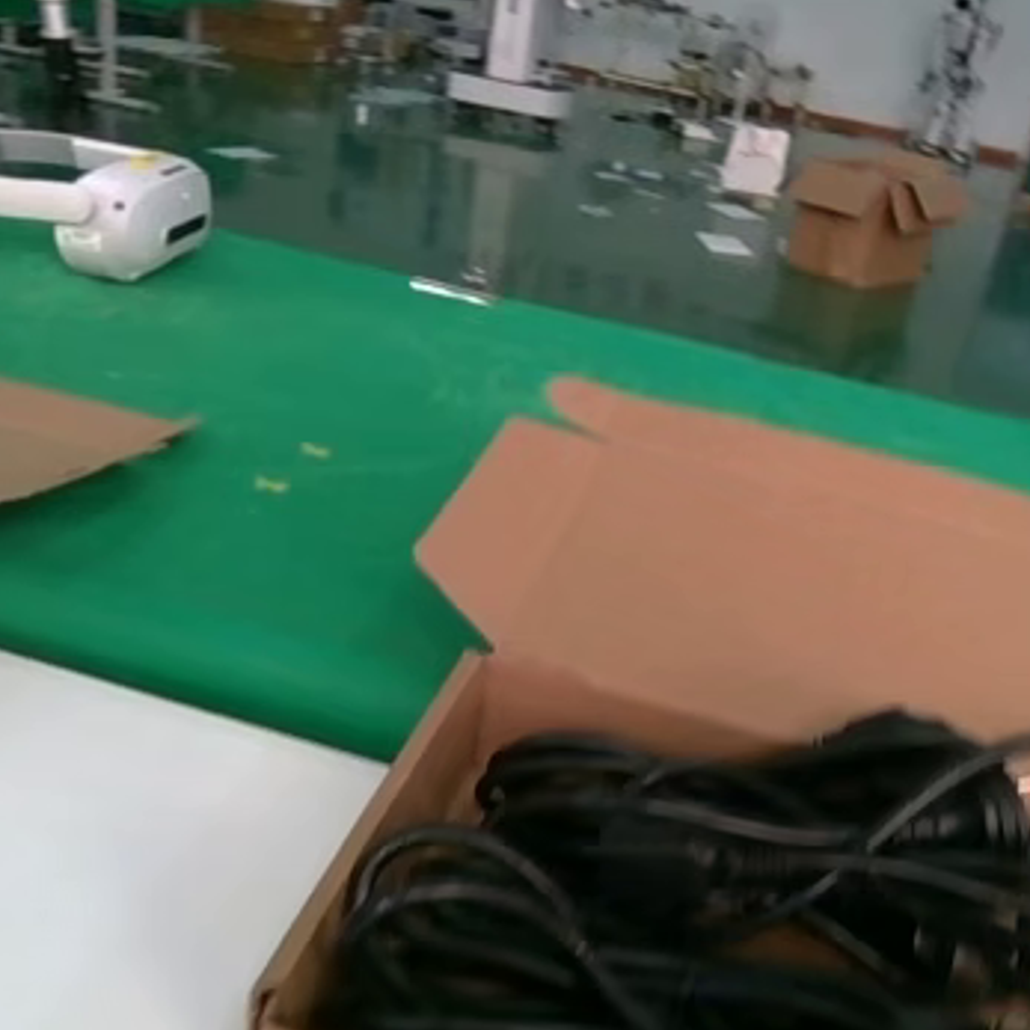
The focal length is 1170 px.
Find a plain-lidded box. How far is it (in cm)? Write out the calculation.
Pixel: (874, 209)
Opposite edges: (796, 219), (960, 219)
Size in pixels = 960 − 796 = 164 px
True size ≈ 57.8 cm
Distance from the camera = focal length × true size / size in pixels = 1170 × 57.8 / 164 = 412.4 cm
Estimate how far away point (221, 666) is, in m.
0.462
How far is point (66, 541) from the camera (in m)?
0.516
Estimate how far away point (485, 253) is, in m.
3.799
